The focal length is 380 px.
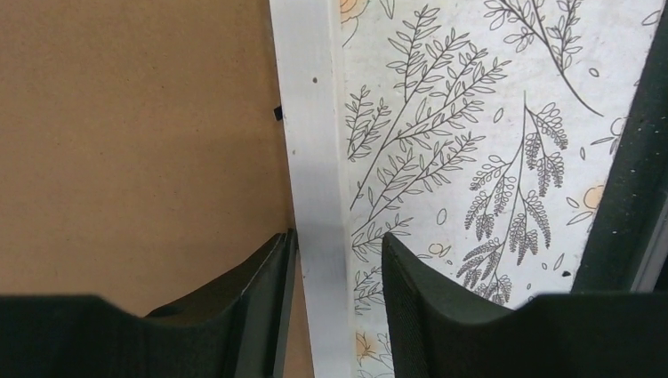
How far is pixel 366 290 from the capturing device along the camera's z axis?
184mm

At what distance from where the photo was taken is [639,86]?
5.14 inches

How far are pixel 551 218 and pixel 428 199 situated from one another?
0.052 metres

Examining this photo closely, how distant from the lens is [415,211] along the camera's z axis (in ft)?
0.531

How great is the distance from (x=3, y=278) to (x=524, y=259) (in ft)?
0.815

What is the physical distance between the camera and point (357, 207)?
16.5 cm

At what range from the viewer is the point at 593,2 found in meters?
0.121

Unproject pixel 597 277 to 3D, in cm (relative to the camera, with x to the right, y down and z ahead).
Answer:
(11.7, 4.0, 16.7)

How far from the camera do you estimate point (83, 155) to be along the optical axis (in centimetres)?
15.6

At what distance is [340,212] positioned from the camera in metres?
0.150

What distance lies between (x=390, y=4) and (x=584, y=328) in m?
0.122

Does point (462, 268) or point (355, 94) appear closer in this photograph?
point (355, 94)

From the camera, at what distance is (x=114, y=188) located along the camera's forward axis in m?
0.162

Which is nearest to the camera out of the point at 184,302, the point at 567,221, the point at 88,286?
the point at 184,302

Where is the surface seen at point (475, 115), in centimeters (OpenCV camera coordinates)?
(5.3, -2.8, 14.1)

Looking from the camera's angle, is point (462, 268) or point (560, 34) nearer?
point (560, 34)

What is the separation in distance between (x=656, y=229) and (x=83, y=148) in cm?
23.7

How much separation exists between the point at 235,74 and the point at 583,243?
0.157 metres

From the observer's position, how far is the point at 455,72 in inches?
5.32

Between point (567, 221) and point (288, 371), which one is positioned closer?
point (567, 221)

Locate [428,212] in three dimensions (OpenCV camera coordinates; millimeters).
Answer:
(40, 10, 162)

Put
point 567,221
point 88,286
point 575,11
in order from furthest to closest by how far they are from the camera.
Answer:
1. point 88,286
2. point 567,221
3. point 575,11

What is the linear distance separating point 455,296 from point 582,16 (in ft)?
0.347
